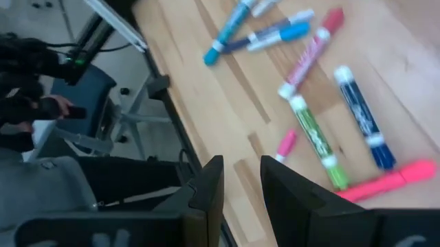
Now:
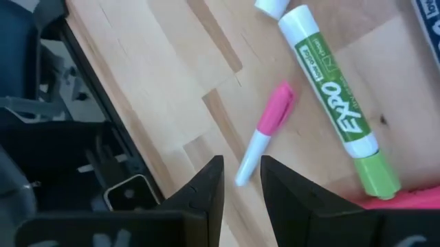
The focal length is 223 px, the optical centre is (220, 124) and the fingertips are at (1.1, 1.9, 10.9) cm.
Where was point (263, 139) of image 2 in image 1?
[280, 158]
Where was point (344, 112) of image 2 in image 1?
[319, 143]
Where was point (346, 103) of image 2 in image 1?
[319, 139]
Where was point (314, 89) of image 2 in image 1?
[305, 133]
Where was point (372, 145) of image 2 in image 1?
[334, 161]
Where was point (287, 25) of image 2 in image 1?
[293, 104]
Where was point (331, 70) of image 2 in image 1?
[313, 124]
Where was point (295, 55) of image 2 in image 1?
[297, 117]
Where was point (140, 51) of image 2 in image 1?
[212, 108]
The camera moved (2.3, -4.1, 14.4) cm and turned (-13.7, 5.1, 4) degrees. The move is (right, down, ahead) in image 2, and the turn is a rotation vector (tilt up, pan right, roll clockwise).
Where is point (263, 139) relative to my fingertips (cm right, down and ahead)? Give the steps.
In image 1: (280, 158)
Lens distortion: small
With the camera's turn undone = (280, 158) rotated by (13.7, -5.1, -4) degrees = (259, 101)
Disparity in y = 101 - 139 = -38 px
Pixels from centre = 101 - 124 = -23 px
Depth = (focal length · move down - pixels from centre · move ahead) / disparity = (223 · (-4.1) - (-23) · 14.4) / (-38) = (-914.3 - (-331.2)) / (-38) = -583.1 / (-38) = 15.3 cm
Right of the camera = (x - centre x) · depth / focal length = (263 - 220) · 15.3 / 223 = 3.0 cm
Down from the camera = (y - centre y) · depth / focal length = (139 - 124) · 15.3 / 223 = 1.0 cm
From the fingertips = (right, down, depth) - fingertips = (3.0, 1.0, 15.3) - (1.1, 1.9, 10.9) = (1.9, -0.9, 4.4) cm
Is that point where the fingertips would close? no
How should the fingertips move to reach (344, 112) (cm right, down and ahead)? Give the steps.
In image 1: (319, 143)
Lens distortion: small
With the camera's turn undone = (319, 143) rotated by (13.7, -5.1, -4) degrees = (296, 83)
Disparity in x = 296 - 344 = -48 px
Pixels from centre = 296 - 220 = 76 px
Depth = (focal length · move right - pixels from centre · move ahead) / disparity = (223 · 2.3 - 76 · 14.4) / (-48) = (512.9 - 1094.4) / (-48) = -581.5 / (-48) = 12.1 cm
Right of the camera = (x - centre x) · depth / focal length = (344 - 220) · 12.1 / 223 = 6.7 cm
Down from the camera = (y - centre y) · depth / focal length = (112 - 124) · 12.1 / 223 = -0.7 cm
From the fingertips = (right, down, depth) - fingertips = (6.7, -0.7, 12.1) - (1.1, 1.9, 10.9) = (5.6, -2.6, 1.2) cm
Is that point where the fingertips would close? no
